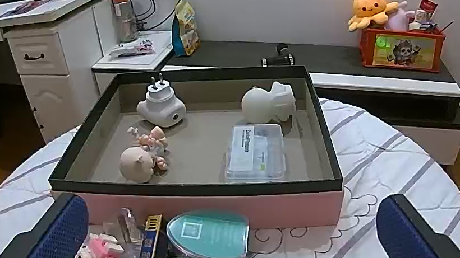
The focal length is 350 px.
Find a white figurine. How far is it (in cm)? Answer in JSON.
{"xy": [268, 102], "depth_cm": 43.3}
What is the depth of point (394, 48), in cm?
121.1
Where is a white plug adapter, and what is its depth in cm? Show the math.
Position in the image: (161, 111)
Edge pixels: (147, 90), (174, 125)
Span in pixels = √((174 - 147)² + (125 - 90)²) = 44 px
Real span ≈ 6.0 cm
Depth = focal length · real span / span in pixels = 350 · 6.0 / 44 = 47.7 cm
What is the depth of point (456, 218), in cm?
28.5
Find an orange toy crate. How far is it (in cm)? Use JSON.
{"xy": [403, 49], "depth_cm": 120.4}
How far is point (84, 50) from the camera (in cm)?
132.3
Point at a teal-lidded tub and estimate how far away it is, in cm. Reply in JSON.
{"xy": [207, 237], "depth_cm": 27.3}
